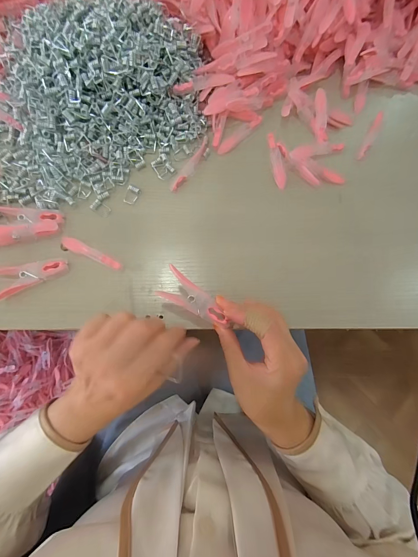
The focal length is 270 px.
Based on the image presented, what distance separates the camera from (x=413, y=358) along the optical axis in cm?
98.9

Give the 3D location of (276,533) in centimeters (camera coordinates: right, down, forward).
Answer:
(4.9, 18.3, 19.1)

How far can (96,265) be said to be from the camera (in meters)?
0.301

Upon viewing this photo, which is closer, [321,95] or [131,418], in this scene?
[321,95]

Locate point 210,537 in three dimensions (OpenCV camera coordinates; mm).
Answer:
(1, 178, 183)

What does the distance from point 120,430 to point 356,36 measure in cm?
67.1

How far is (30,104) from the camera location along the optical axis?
31.8 centimetres

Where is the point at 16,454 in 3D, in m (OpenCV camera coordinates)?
(-0.171, 0.157, 0.237)

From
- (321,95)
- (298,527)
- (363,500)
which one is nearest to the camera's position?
(298,527)

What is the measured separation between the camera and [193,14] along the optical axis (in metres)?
0.354

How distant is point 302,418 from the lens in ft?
0.889

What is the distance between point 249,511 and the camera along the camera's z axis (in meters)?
0.201

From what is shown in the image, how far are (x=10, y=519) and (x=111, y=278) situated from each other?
0.232 m

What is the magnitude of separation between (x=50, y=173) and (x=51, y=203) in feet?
0.121

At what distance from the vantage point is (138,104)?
1.073ft

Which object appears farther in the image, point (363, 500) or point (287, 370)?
point (363, 500)

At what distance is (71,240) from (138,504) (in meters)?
0.264

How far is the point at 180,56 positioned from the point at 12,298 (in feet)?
1.174

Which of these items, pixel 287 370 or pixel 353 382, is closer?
pixel 287 370

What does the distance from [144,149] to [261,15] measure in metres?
0.241

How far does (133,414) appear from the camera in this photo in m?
0.431

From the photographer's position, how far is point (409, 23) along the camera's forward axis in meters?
0.395

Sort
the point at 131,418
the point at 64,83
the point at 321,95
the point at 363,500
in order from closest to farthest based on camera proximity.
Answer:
1. the point at 363,500
2. the point at 64,83
3. the point at 321,95
4. the point at 131,418
